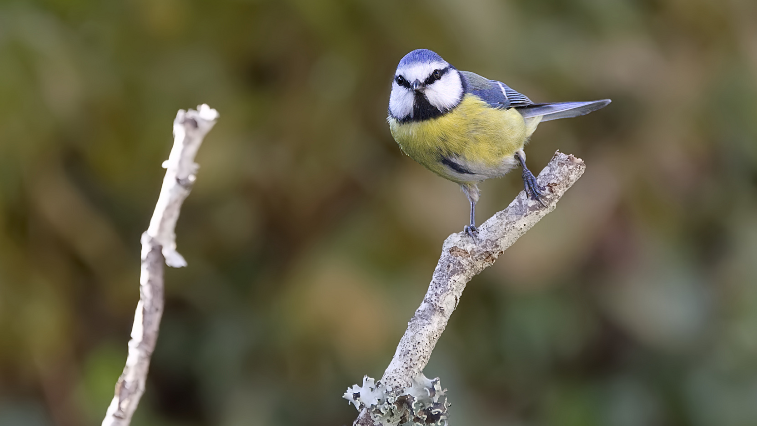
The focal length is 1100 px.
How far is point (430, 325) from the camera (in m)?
0.26
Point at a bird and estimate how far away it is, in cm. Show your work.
Position in the image: (467, 124)
Endpoints: (390, 96), (544, 187)
Size in pixels = sqrt((544 - 390)**2 + (187 - 96)**2) = 179 px
Real size ~ 5.9 cm
Depth = focal length * real size / size in pixels = 1100 * 5.9 / 179 = 36.3 cm
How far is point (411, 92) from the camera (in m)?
0.37
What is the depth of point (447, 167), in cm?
34.9
